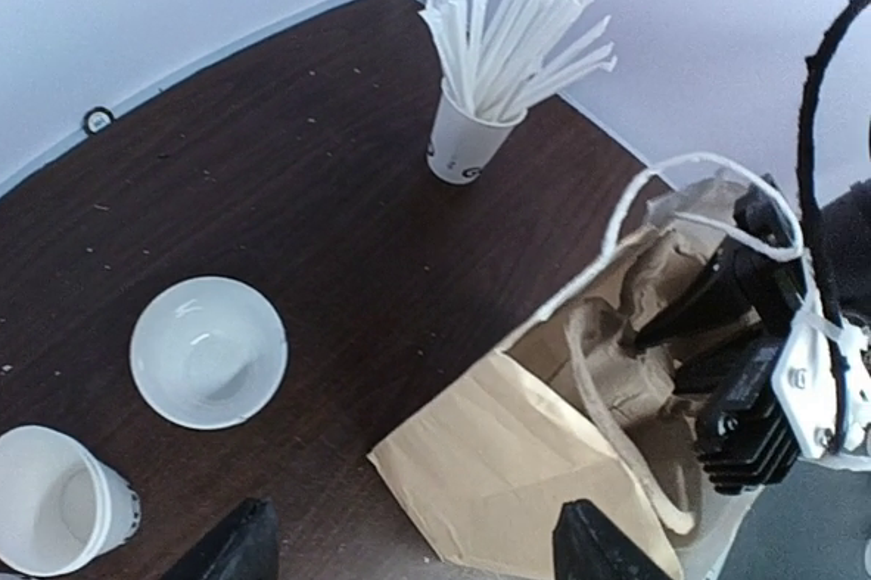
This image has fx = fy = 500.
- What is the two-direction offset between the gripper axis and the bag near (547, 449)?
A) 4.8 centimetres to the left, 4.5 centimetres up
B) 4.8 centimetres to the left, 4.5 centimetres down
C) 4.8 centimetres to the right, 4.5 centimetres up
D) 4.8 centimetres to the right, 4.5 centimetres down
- D
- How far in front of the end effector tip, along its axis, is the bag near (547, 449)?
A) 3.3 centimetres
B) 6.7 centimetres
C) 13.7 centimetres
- B
